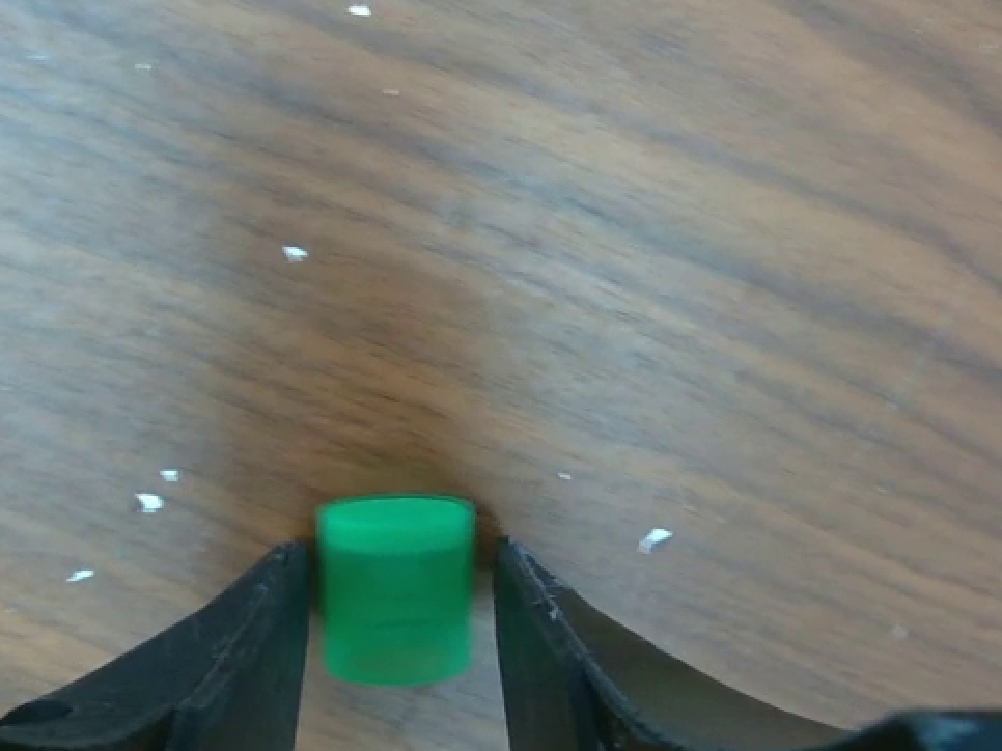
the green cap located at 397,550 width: 3 cm.
